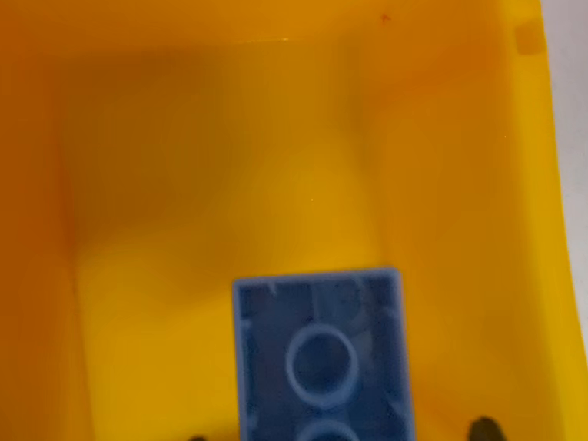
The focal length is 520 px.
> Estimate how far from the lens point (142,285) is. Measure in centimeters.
15.8
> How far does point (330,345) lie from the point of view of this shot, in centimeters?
9.6
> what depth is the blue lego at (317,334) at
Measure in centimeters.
9.6
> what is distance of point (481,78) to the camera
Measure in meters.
0.115
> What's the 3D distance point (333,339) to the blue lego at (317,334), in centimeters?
0.3
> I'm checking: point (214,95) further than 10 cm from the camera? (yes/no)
Yes
